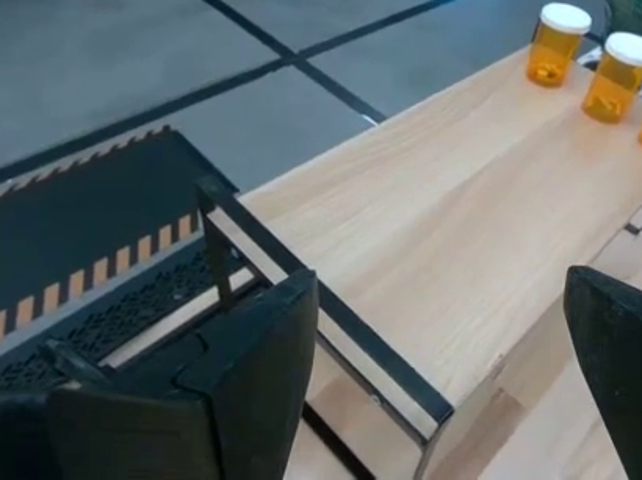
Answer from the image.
From the image, the width of the small bottle near (631, 55) is estimated at 38 mm.
The length of the small bottle near (631, 55) is about 77 mm.
From the lens, the small bottle near (631, 55) is about 417 mm away.
